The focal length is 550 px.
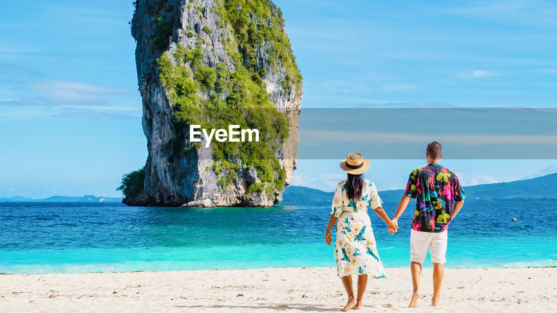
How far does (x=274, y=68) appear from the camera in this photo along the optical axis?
2671 inches

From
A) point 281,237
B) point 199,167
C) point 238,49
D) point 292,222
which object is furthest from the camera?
point 238,49

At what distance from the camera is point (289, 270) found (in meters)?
13.3

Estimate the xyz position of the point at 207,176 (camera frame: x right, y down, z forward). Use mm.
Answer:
(-7235, 2027, 55943)

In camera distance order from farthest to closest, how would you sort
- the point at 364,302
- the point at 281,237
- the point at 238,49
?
1. the point at 238,49
2. the point at 281,237
3. the point at 364,302

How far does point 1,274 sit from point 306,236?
13250 millimetres

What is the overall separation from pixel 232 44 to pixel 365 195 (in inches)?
2342

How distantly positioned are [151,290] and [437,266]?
219 inches

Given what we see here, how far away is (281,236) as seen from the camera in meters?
24.7

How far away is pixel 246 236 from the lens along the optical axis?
2464 centimetres

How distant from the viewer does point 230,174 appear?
5853 centimetres

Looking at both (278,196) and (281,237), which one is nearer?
(281,237)

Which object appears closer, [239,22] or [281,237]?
[281,237]

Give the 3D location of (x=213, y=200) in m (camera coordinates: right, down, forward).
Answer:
(-6.62, 4.47, 56.37)

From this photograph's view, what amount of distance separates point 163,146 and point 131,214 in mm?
15183

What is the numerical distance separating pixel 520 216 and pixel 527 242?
29005mm

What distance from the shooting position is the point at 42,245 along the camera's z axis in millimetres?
21430

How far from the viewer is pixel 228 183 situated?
58229 millimetres

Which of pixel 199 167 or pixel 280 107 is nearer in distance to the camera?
pixel 199 167

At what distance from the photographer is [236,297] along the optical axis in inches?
357

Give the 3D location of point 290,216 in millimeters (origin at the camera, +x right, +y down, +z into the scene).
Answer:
(877, 4500, 41348)

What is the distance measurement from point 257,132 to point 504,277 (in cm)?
5079

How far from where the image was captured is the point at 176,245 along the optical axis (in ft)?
69.1
